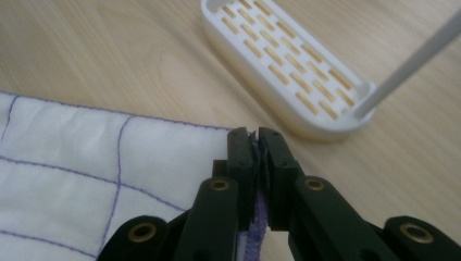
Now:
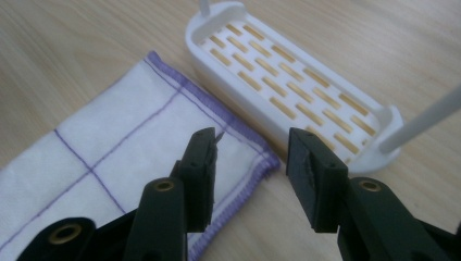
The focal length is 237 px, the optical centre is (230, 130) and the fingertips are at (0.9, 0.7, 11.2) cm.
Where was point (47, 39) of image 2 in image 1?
out of view
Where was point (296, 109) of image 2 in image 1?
[290, 77]
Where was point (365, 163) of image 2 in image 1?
[341, 126]
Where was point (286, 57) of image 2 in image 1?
[287, 32]
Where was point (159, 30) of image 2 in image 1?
out of view
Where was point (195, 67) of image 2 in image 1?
[206, 32]
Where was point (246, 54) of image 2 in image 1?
[252, 26]
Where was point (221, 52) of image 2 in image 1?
[231, 21]
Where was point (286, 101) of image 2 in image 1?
[282, 70]
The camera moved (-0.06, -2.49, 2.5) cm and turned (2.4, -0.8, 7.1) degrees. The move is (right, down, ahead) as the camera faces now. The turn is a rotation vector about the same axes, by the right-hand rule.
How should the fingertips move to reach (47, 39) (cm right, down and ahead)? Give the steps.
Same point in image 1: out of view, so can't triangulate
Depth ~ 21.7 cm
Right of the camera ~ -16.9 cm
Down from the camera ~ -8.4 cm
From the fingertips = (right, down, depth) - fingertips = (-16.9, -8.4, 21.7) - (0.9, 0.7, 11.2) = (-17.8, -9.1, 10.5) cm
Between the fingers? no
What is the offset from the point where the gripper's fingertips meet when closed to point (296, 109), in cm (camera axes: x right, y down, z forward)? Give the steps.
Same point in image 1: (290, 77)
Lens distortion: small
With the camera's turn undone = (290, 77) rotated by (-2.4, 0.8, -7.1) degrees = (287, 80)
Parallax in y = 80 - 109 = -29 px
Pixels from centre = 80 - 130 = -50 px
Depth = (focal length * move down - pixels from centre * move ahead) / parallax = (237 * (-2.49) - (-50) * 2.5) / (-29) = (-590.13 - (-125)) / (-29) = -465.13 / (-29) = 16.0 cm
Right of the camera = (x - centre x) * depth / focal length = (296 - 230) * 16.0 / 237 = 4.5 cm
Down from the camera = (y - centre y) * depth / focal length = (109 - 130) * 16.0 / 237 = -1.4 cm
From the fingertips = (right, down, depth) - fingertips = (4.5, -1.4, 16.0) - (0.9, 0.7, 11.2) = (3.6, -2.1, 4.8) cm
Between the fingers? no
